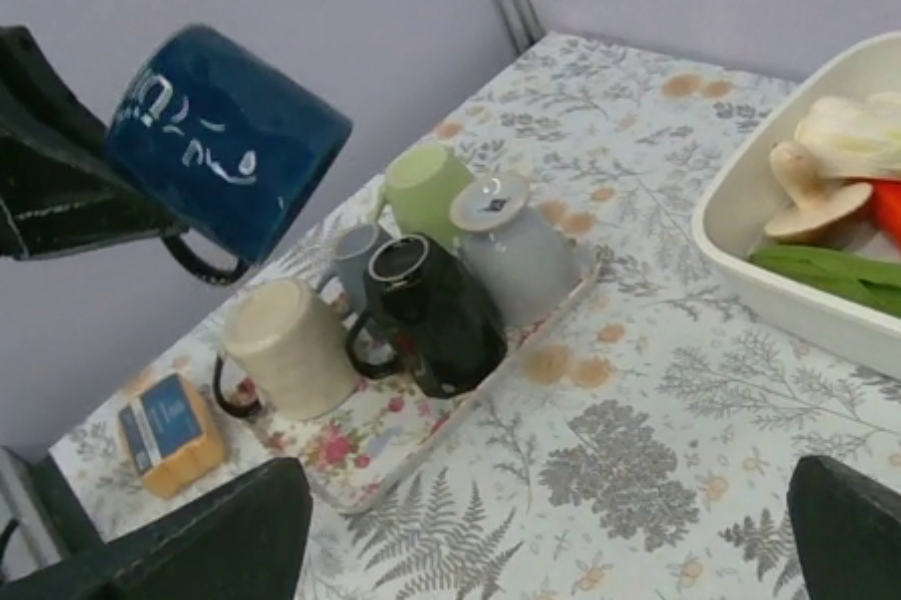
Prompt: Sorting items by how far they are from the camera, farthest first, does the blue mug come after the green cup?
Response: Yes.

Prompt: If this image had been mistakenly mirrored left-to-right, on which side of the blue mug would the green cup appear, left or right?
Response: Left.

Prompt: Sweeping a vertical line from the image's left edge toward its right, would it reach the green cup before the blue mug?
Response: No.

